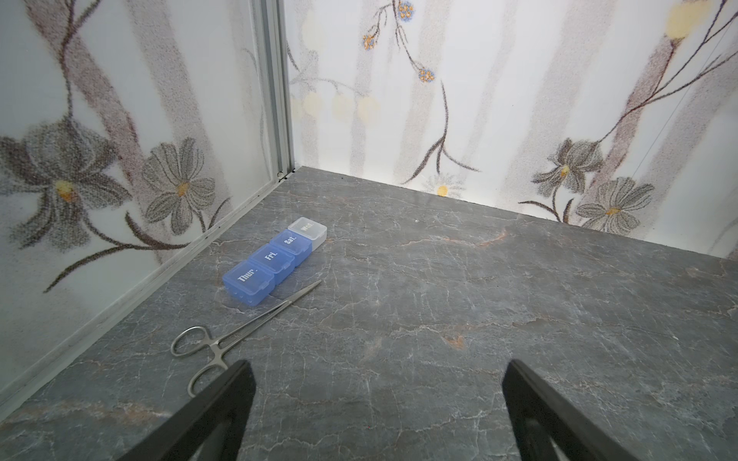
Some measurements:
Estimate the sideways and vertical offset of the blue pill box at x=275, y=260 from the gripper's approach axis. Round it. left 0.10 m, down 0.05 m
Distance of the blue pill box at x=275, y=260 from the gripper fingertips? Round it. 0.19 m
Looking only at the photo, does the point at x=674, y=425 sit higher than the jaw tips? no
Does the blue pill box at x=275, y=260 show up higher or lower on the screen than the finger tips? higher
